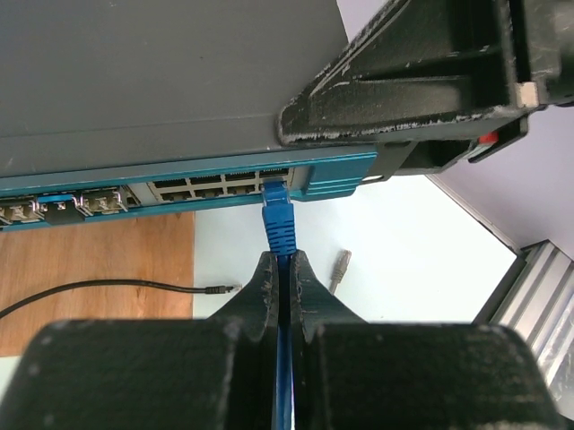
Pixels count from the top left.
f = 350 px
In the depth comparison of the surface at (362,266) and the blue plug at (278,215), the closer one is the blue plug at (278,215).
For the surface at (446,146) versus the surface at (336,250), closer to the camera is the surface at (446,146).
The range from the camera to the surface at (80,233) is 40.8 cm.
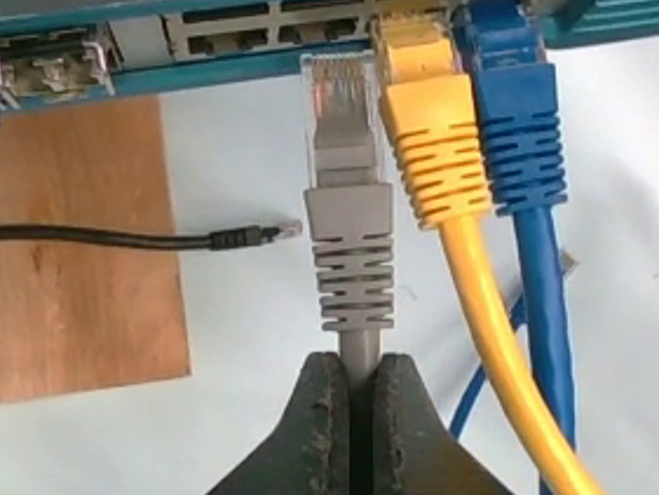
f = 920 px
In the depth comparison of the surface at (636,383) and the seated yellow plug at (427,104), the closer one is the seated yellow plug at (427,104).
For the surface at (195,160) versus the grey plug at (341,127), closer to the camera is the grey plug at (341,127).
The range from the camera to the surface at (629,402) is 44.7 cm.
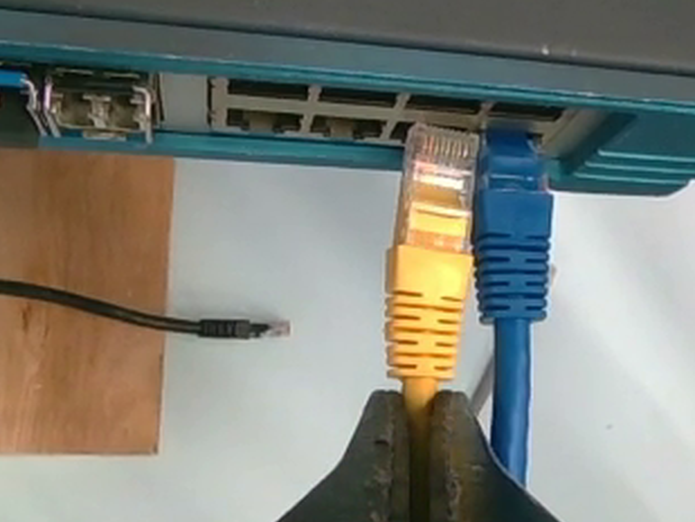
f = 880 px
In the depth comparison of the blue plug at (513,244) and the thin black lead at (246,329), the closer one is the blue plug.
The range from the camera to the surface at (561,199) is 48.5 cm.
